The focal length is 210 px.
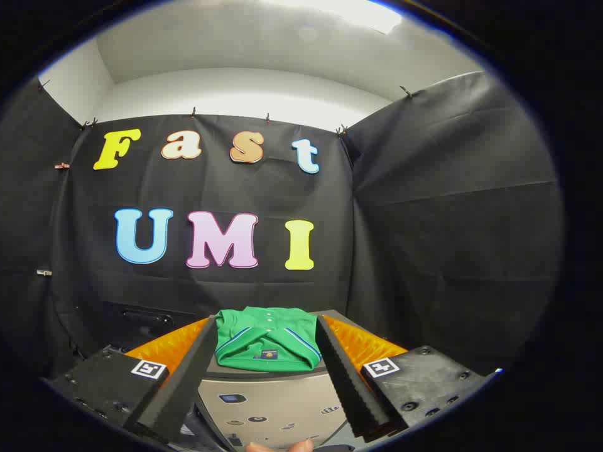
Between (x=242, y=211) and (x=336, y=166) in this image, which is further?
(x=336, y=166)

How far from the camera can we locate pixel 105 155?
746mm

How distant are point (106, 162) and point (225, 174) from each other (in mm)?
788

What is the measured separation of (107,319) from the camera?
0.354m

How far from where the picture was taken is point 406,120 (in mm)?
833

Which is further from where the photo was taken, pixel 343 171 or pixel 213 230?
pixel 343 171

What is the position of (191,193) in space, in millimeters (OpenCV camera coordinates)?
(-552, -197, 933)

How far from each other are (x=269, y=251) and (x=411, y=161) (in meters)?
0.880

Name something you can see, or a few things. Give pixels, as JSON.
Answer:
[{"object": "washing machine", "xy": [270, 408]}, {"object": "folded green shirt", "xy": [267, 342]}]

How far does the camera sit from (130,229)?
2.494ft

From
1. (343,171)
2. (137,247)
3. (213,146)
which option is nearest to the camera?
(137,247)

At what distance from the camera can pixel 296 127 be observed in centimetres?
128.2

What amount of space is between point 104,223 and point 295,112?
1546mm

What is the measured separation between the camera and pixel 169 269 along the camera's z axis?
0.810m

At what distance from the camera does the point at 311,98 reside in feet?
4.985

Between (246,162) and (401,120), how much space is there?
0.913 meters

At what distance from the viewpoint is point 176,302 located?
0.782 metres

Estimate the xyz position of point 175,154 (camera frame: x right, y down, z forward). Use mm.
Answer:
(-686, -480, 934)
